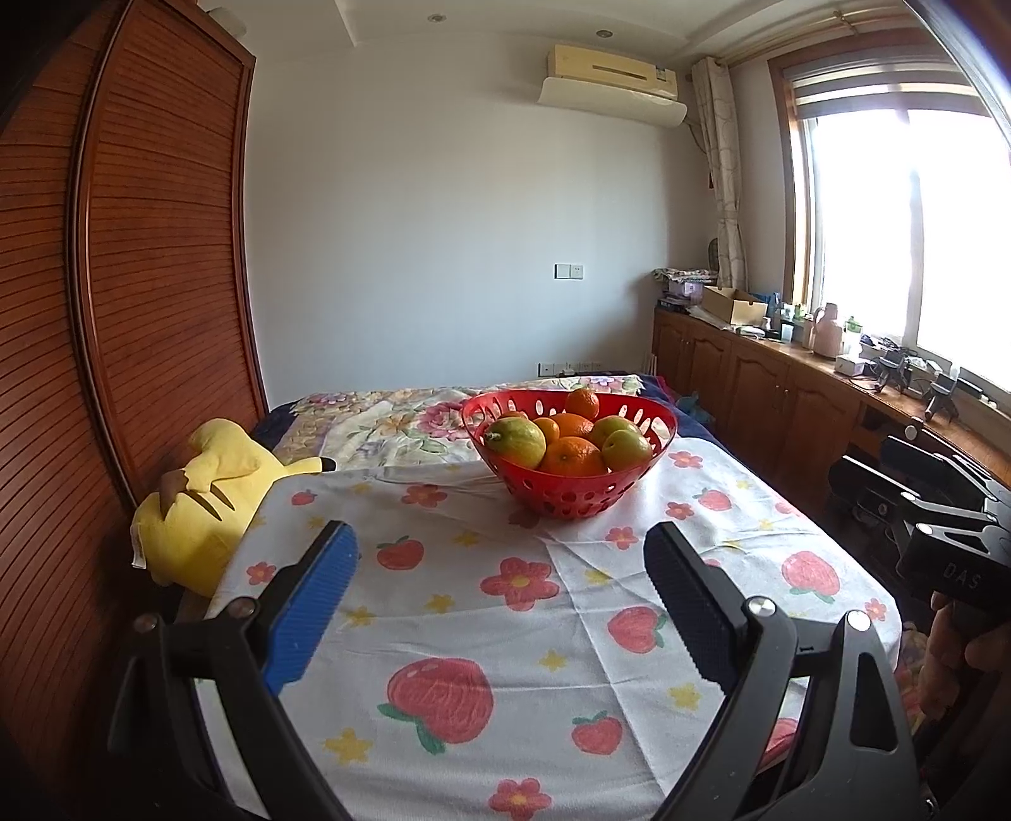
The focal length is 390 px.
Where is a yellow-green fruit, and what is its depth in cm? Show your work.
Position in the image: (626, 448)
Edge pixels: (619, 429), (632, 466)
Apparent size = sqrt((632 - 619)^2 + (466 - 429)^2) = 39 px
Physical size: about 3.9 cm
Distance from the camera = focal length * physical size / apparent size = 390 * 3.9 / 39 = 39.0 cm
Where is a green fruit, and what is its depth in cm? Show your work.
Position in the image: (514, 437)
Edge pixels: (491, 424), (543, 456)
Apparent size = sqrt((543 - 491)^2 + (456 - 424)^2) = 61 px
Physical size: about 5.9 cm
Distance from the camera = focal length * physical size / apparent size = 390 * 5.9 / 61 = 37.7 cm
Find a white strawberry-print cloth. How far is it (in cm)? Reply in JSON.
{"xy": [500, 662], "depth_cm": 25.0}
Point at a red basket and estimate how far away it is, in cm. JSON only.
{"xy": [563, 497], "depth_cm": 36.5}
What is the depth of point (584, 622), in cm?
28.3
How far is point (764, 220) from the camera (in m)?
1.559
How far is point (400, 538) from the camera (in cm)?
38.3
